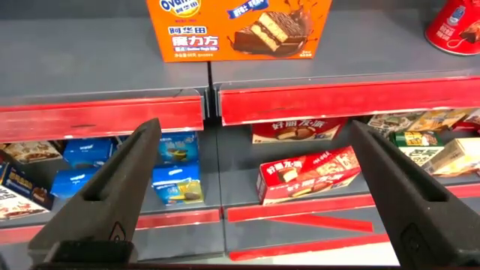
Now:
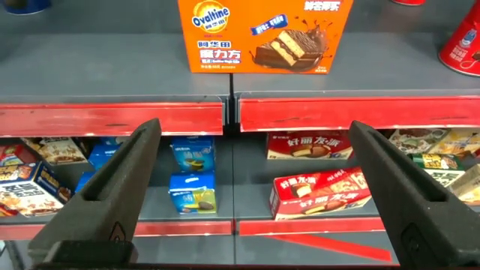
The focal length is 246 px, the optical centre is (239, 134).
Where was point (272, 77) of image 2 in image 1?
[254, 64]
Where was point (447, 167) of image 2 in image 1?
[427, 144]
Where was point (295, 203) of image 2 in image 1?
[282, 188]
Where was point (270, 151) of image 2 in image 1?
[255, 136]
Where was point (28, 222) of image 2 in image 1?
[5, 226]
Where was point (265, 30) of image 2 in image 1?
[244, 12]
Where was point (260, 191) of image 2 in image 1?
[247, 176]
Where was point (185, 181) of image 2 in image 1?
[169, 173]
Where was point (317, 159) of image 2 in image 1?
[302, 140]
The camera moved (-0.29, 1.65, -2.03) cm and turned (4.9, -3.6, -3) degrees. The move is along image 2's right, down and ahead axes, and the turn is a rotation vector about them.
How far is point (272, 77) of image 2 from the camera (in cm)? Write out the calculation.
Match in image 1: (254, 64)
Lens distortion: small
With the camera's turn undone = (254, 64) rotated by (-4.9, 3.6, 3) degrees = (272, 87)
Shift in y = 87 - 77 = 10 px
Pixels from centre = 87 - 134 = -47 px
Depth = (focal length * move down - pixels from centre * move ahead) / shift = (246 * 1.65 - (-47) * (-2.03)) / 10 = (405.9 - 95.41) / 10 = 310.49 / 10 = 31.0 cm
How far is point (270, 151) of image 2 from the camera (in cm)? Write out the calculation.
Match in image 1: (255, 136)
Lens distortion: small
With the camera's turn undone = (255, 136) rotated by (-4.9, 3.6, 3) degrees = (270, 158)
Shift in y = 158 - 151 = 7 px, too small to triangulate
Depth ~ 68.2 cm
